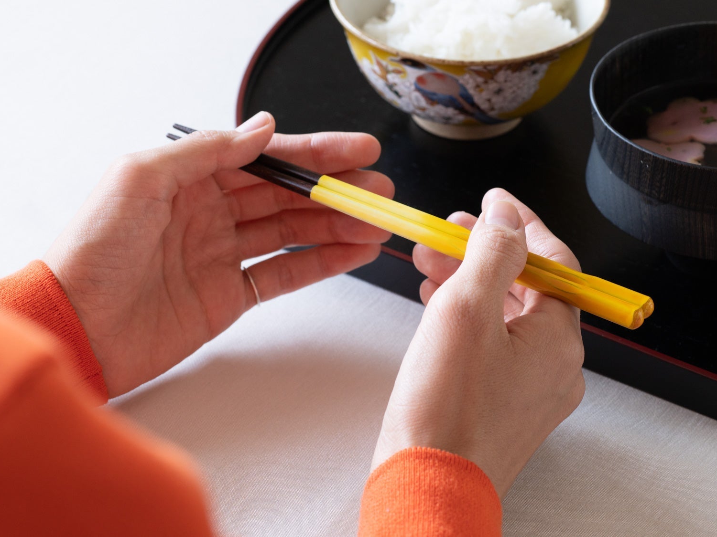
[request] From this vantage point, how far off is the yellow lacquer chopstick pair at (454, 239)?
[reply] 448 mm
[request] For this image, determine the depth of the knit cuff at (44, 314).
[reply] 463 mm
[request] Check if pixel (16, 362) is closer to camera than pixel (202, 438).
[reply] yes
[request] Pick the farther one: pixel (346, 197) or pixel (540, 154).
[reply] pixel (540, 154)
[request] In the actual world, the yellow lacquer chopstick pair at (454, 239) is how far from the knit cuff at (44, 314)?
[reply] 175 mm
